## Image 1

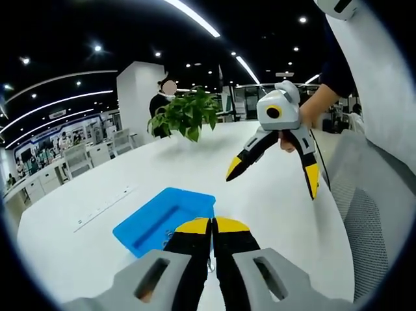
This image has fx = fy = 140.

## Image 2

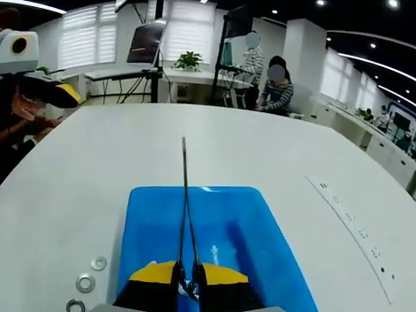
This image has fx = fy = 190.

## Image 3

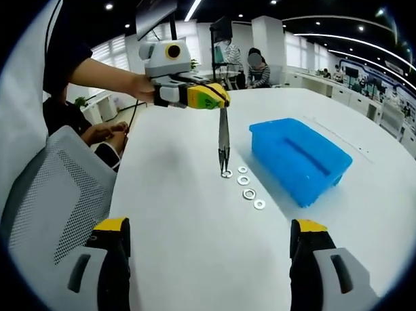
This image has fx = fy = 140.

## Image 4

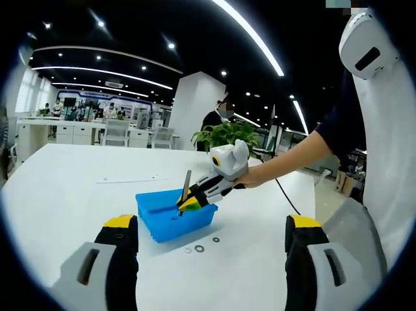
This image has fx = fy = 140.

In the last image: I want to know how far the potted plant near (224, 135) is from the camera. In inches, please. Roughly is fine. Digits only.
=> 29
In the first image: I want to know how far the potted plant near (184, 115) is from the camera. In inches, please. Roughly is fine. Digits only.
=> 24
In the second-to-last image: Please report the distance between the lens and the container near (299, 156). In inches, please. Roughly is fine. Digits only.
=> 9
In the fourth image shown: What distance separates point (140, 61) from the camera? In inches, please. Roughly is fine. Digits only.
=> 117
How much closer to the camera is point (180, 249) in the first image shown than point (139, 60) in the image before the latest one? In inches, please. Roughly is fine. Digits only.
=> 116
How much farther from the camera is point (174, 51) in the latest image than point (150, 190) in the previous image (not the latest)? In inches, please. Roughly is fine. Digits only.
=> 89
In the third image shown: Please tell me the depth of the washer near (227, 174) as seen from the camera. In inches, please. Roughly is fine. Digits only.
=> 9
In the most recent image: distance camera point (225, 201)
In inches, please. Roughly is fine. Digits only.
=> 18
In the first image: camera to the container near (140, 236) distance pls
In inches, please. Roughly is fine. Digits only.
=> 8
